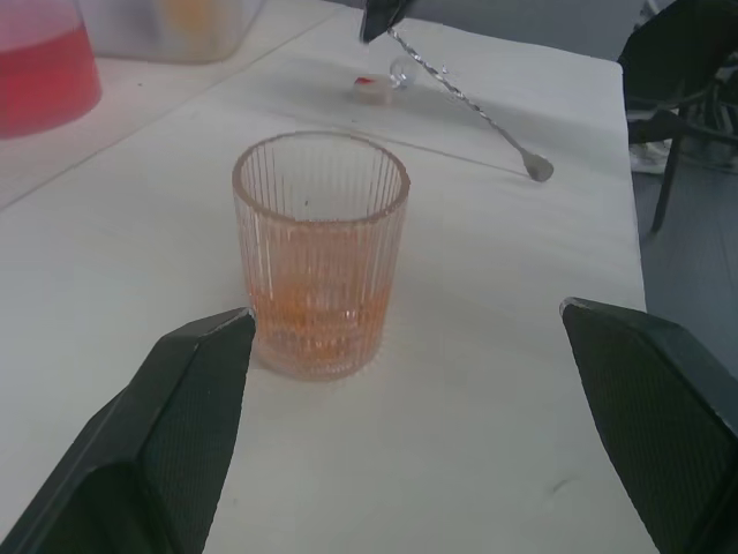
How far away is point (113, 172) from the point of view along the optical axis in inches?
13.42

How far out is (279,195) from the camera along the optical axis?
198 millimetres

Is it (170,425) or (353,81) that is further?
(353,81)

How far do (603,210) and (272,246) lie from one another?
0.281 metres

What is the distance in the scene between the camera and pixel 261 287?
18.6 cm

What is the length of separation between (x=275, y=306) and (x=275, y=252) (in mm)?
28

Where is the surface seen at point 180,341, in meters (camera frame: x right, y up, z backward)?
(-0.031, -0.011, -0.075)

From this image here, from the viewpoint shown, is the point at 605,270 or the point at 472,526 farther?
the point at 605,270

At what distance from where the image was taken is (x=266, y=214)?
16.1cm

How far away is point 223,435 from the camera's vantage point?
0.259 ft

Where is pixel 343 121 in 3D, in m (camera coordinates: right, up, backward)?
(-0.024, 0.140, -0.415)

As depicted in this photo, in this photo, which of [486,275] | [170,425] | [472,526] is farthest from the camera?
[486,275]

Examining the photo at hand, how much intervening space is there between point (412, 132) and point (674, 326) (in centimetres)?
36.1

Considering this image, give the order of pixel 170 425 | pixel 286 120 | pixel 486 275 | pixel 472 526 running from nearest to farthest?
pixel 170 425 → pixel 472 526 → pixel 486 275 → pixel 286 120

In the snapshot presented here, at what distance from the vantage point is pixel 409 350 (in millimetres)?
235

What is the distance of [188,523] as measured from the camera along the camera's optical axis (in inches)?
2.61

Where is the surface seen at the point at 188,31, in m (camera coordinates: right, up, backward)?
(-0.173, 0.234, -0.434)

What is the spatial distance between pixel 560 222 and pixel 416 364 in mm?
174

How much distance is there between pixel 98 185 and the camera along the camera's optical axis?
12.88 inches

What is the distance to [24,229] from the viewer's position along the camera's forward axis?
28.6 cm

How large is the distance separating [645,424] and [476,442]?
0.137 m

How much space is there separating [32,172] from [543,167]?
0.394 meters

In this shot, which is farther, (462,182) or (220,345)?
(462,182)
